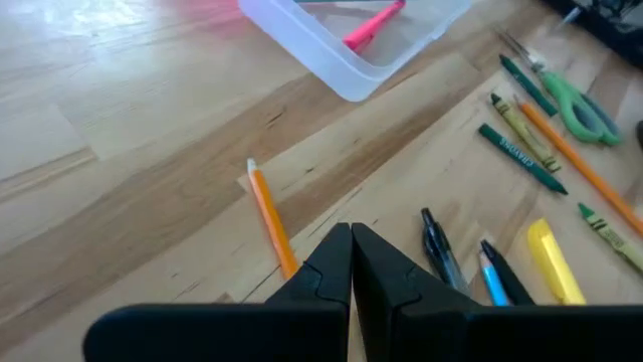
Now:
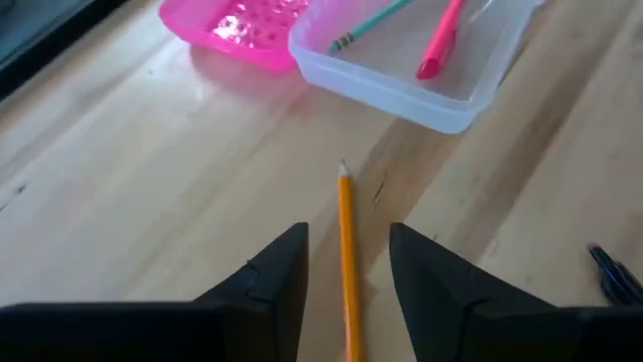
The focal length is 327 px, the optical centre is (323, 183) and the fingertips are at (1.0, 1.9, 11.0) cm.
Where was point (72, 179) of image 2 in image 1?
out of view
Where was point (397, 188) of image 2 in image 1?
[291, 122]
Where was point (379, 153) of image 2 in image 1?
[285, 91]
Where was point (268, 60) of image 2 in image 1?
out of view
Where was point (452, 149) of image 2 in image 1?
[346, 112]
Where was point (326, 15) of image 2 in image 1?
out of view
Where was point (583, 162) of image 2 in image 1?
[434, 157]
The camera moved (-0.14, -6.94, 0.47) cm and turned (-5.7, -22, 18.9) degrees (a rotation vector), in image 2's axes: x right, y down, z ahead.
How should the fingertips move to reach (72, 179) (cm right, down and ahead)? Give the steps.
Match in image 1: out of view, so can't triangulate
Depth by eye ≈ 25.1 cm
Right of the camera ≈ -19.6 cm
Down from the camera ≈ -0.3 cm
Offset = (right, down, depth) - fingertips = (-19.6, -0.3, 25.1) - (1.0, 1.9, 11.0) = (-20.6, -2.2, 14.1) cm
If I closed now, would that point be between the fingertips? no
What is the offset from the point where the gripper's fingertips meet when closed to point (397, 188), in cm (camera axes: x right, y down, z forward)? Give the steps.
Match in image 1: (291, 122)
Lens distortion: small
With the camera's turn undone = (291, 122) rotated by (5.7, 22, -18.9) degrees = (393, 79)
Shift in y = 79 - 188 = -109 px
Pixels from centre = 79 - 183 = -104 px
Depth = (focal length · move down - pixels from centre · move ahead) / shift = (327 · (-6.94) - (-104) · 0.47) / (-109) = (-2269.38 - (-48.88)) / (-109) = -2220.5 / (-109) = 20.4 cm
Right of the camera = (x - centre x) · depth / focal length = (397 - 323) · 20.4 / 327 = 4.6 cm
Down from the camera = (y - centre y) · depth / focal length = (188 - 183) · 20.4 / 327 = 0.3 cm
Offset = (right, down, depth) - fingertips = (4.6, 0.3, 20.4) - (1.0, 1.9, 11.0) = (3.6, -1.6, 9.4) cm
If I closed now, would that point be between the fingertips? no
